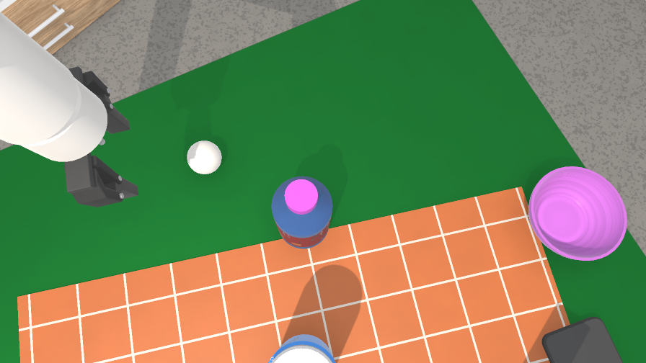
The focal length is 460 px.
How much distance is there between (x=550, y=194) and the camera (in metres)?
0.558

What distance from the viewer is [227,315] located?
517 mm

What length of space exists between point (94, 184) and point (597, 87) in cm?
166.5

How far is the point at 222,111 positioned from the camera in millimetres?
587

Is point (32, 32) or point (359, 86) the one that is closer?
point (359, 86)

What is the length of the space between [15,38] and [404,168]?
0.424 metres

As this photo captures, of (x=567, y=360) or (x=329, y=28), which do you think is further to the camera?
(x=329, y=28)

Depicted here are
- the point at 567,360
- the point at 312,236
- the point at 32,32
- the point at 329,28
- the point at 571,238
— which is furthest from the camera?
the point at 32,32

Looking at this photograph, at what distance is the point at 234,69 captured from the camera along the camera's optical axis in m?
0.603

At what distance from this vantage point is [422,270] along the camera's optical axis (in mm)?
536

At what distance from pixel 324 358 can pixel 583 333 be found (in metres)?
0.323

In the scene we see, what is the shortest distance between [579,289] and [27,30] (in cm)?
145.9

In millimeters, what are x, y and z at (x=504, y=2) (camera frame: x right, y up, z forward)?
(643, 635, 1640)

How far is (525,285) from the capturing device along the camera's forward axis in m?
0.534

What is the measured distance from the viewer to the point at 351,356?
1.667 ft

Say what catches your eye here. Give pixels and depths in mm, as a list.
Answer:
- ball (204,157): 529 mm
- bowl (577,214): 554 mm
- bottle (302,211): 412 mm

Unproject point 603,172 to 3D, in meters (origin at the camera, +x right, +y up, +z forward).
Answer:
(0.895, 0.029, 1.475)

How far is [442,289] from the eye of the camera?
0.530m
